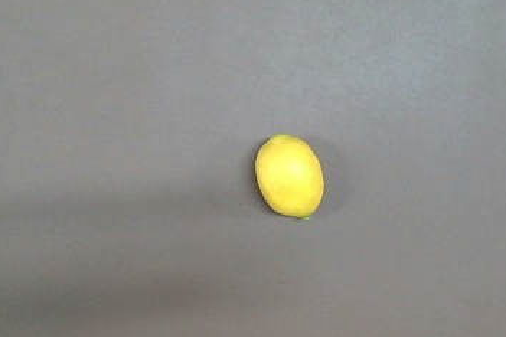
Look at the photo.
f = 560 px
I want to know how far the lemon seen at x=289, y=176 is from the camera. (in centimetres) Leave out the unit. 52.7
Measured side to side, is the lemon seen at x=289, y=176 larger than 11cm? no
